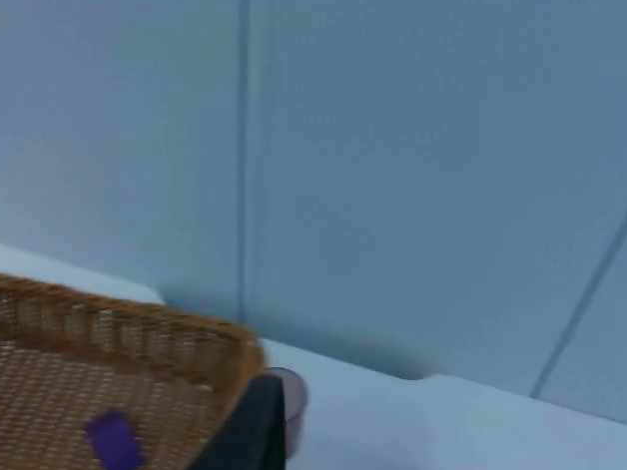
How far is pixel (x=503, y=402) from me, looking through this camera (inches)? 31 in
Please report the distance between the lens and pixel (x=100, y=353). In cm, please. 69 cm
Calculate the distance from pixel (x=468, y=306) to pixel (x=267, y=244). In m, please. 0.26 m
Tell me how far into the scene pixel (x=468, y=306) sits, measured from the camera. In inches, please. 28 in
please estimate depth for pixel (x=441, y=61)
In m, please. 0.55 m
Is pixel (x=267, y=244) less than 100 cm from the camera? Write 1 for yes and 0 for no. 1
